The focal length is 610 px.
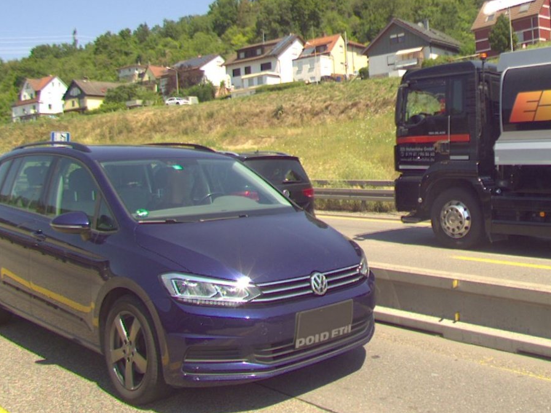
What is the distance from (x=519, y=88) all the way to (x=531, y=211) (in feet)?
6.02

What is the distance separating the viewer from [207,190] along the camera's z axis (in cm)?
603

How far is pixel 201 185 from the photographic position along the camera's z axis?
6043 mm

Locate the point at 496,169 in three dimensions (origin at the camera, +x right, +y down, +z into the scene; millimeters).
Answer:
(3399, -537, 9051)

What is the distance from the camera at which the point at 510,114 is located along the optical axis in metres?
8.84

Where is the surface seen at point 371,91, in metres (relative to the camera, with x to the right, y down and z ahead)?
(9.71, -11.27, 60.62)

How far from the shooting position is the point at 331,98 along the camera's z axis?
211ft

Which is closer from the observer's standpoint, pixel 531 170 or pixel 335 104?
pixel 531 170

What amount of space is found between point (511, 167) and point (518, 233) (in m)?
0.98

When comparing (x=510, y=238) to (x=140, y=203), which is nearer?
(x=140, y=203)

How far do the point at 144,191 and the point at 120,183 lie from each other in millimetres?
290

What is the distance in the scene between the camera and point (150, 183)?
6.77 metres

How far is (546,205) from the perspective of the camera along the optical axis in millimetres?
8355

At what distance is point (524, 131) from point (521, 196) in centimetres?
106

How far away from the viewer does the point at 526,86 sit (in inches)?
343

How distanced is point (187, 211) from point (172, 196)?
2.38 ft

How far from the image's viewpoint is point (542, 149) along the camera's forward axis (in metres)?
8.38

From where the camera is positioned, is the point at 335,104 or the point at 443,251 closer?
the point at 443,251

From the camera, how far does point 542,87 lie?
8.58m

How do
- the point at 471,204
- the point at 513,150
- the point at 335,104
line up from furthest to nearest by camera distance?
the point at 335,104 > the point at 471,204 > the point at 513,150

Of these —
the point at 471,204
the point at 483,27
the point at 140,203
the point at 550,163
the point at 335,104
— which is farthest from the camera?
the point at 483,27

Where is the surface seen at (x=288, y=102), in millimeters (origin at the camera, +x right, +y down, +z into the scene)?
(1477, -11392, 69256)

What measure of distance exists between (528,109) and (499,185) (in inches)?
54.3
